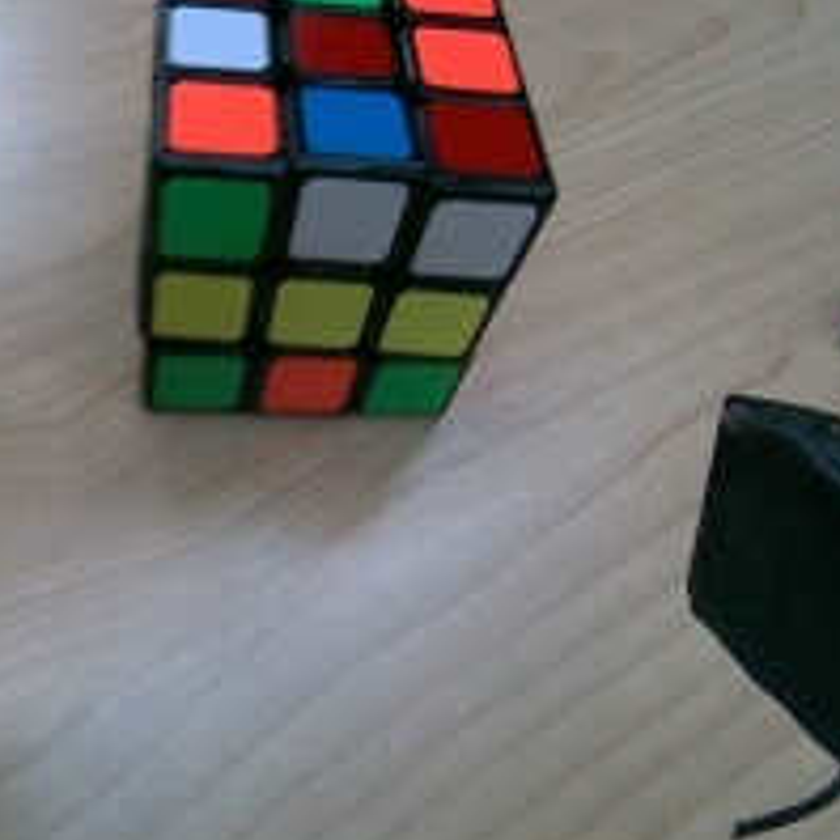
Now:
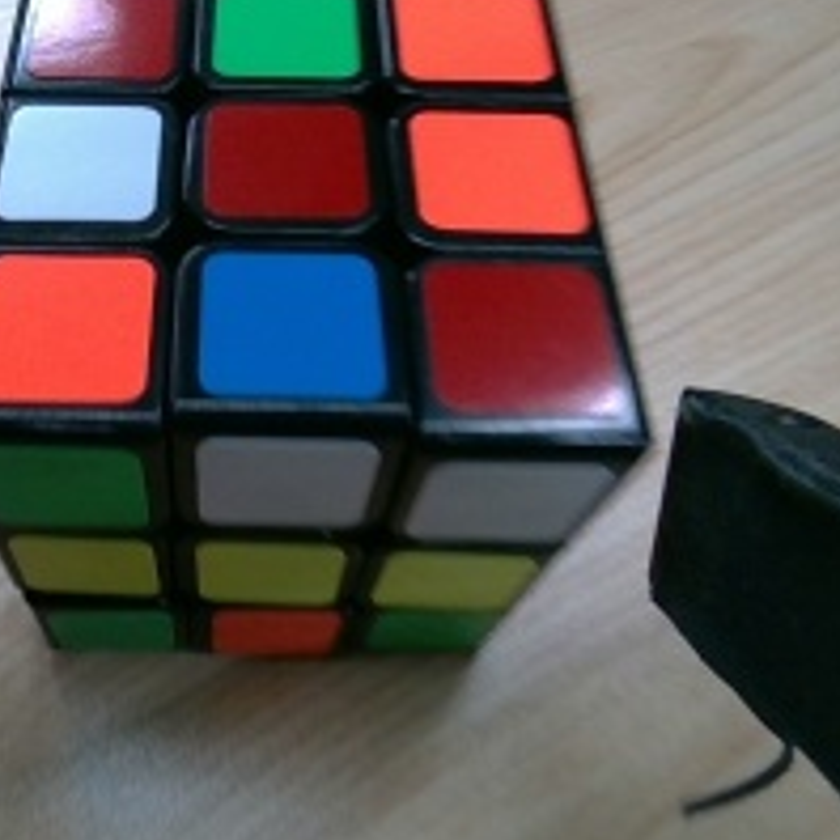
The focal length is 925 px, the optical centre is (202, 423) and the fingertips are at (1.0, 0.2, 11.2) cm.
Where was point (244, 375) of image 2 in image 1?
[328, 149]
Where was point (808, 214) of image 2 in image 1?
[657, 169]
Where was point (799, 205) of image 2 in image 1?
[651, 164]
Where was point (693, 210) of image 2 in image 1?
[579, 162]
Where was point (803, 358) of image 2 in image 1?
[652, 258]
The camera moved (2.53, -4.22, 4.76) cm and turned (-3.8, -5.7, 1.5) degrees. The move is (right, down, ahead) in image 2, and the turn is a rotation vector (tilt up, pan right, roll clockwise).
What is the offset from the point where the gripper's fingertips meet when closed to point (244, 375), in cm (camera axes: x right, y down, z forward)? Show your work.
Match in image 1: (328, 149)
Lens distortion: small
Corrected for the turn = (328, 149) rotated by (3.8, 5.7, -1.5) degrees = (419, 70)
Disparity in y = 70 - 375 = -305 px
Pixels from centre = 70 - 423 = -353 px
Depth = (focal length * move down - pixels from centre * move ahead) / disparity = (925 * (-4.22) - (-353) * 4.76) / (-305) = (-3903.5 - (-1680.28)) / (-305) = -2223.22 / (-305) = 7.3 cm
Right of the camera = (x - centre x) * depth / focal length = (244 - 202) * 7.3 / 925 = 0.3 cm
Down from the camera = (y - centre y) * depth / focal length = (375 - 423) * 7.3 / 925 = -0.4 cm
From the fingertips = (right, down, depth) - fingertips = (0.3, -0.4, 7.3) - (1.0, 0.2, 11.2) = (-0.7, -0.6, -3.9) cm
Between the fingers? maybe
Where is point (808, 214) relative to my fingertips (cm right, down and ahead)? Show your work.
Match in image 1: (657, 169)
Lens distortion: small
Corrected for the turn = (657, 169) rotated by (3.8, 5.7, -1.5) degrees = (781, 71)
Disparity in y = 71 - 214 = -143 px
Pixels from centre = 71 - 423 = -352 px
Depth = (focal length * move down - pixels from centre * move ahead) / disparity = (925 * (-4.22) - (-352) * 4.76) / (-143) = (-3903.5 - (-1675.52)) / (-143) = -2227.98 / (-143) = 15.6 cm
Right of the camera: about 10.4 cm
Down from the camera: about -3.6 cm
From the fingertips = (right, down, depth) - fingertips = (10.4, -3.6, 15.6) - (1.0, 0.2, 11.2) = (9.4, -3.8, 4.4) cm
Between the fingers? no
